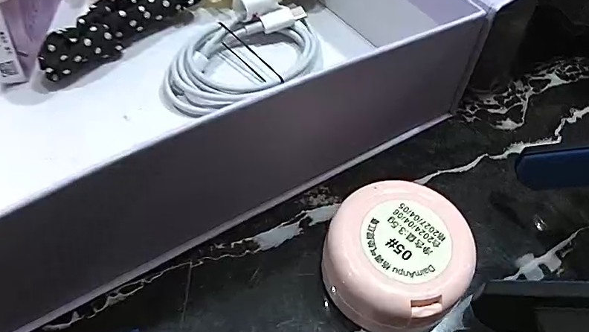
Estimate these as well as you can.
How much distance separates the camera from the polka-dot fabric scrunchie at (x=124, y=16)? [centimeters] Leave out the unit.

19.2

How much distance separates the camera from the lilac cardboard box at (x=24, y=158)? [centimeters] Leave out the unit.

16.8

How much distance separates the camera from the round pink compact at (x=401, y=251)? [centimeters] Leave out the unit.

13.3

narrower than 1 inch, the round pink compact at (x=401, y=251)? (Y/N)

N.

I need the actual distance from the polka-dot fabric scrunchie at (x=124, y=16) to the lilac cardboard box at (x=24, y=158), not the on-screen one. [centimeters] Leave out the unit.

8.0

